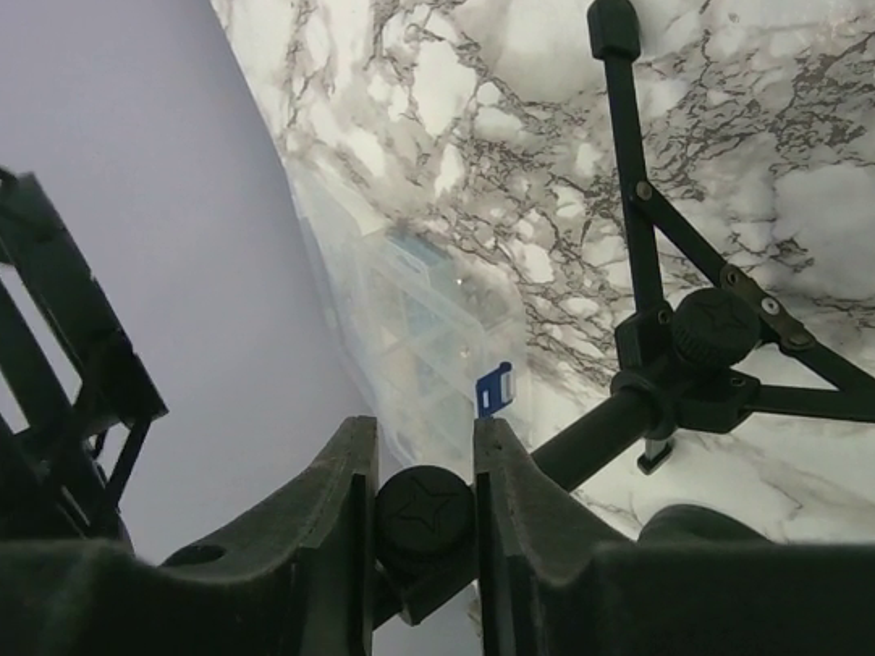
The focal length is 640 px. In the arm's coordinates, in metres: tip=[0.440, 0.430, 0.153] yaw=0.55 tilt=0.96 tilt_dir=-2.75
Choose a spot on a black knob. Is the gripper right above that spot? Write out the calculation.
Black knob: pixel (715, 328)
Going straight down, the gripper lands at: (661, 306)
Offset right in the picture ≈ 0.017 m
Offset up in the picture ≈ 0.003 m
Picture right, in the arm's axes = (cos(yaw), sin(yaw)) = (cos(0.55), sin(0.55)) = (0.853, 0.523)
Picture up, in the arm's axes = (-sin(yaw), cos(yaw)) = (-0.523, 0.853)
Move = offset right * picture right + offset up * picture up = 0.017 * (0.853, 0.523) + 0.003 * (-0.523, 0.853) = (0.013, 0.011) m
Target = tip + move = (0.440, 0.430) + (0.013, 0.011) = (0.453, 0.441) m
Length of the move = sqrt(0.013^2 + 0.011^2) = 0.017 m
Lined up (within 0.02 m)? 0.017 < 0.02, so yes
